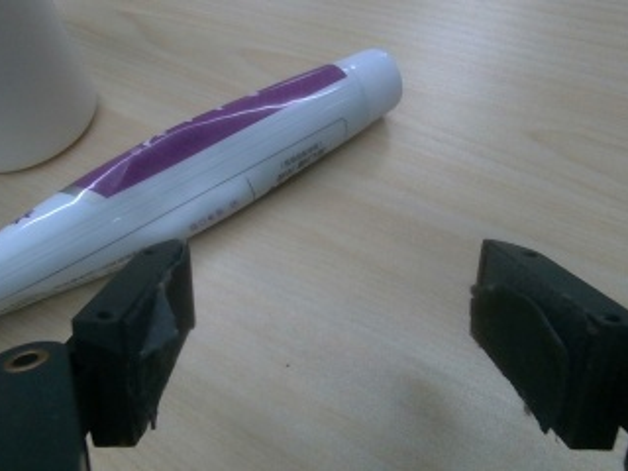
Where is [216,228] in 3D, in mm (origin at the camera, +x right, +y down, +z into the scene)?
(-37, -3, 159)

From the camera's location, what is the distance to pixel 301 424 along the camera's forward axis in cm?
12.2

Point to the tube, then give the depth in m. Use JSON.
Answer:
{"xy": [173, 185], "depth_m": 0.142}

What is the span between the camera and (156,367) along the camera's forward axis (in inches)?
2.86

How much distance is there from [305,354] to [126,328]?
0.08 m

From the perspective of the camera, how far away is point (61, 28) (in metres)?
0.17

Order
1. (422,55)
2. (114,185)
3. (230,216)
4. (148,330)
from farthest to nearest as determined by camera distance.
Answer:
(422,55)
(230,216)
(114,185)
(148,330)

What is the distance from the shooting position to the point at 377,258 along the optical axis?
152 millimetres

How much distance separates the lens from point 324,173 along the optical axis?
173 millimetres

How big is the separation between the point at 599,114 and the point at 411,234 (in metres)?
0.11

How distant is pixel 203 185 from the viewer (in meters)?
0.14

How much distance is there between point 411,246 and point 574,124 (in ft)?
0.32

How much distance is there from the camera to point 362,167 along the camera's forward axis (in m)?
0.17

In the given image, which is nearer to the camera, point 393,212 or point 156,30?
point 393,212

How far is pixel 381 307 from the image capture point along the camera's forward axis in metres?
0.14

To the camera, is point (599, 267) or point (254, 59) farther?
point (254, 59)

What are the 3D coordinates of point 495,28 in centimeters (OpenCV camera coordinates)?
(9.4, -10.8, 22.5)
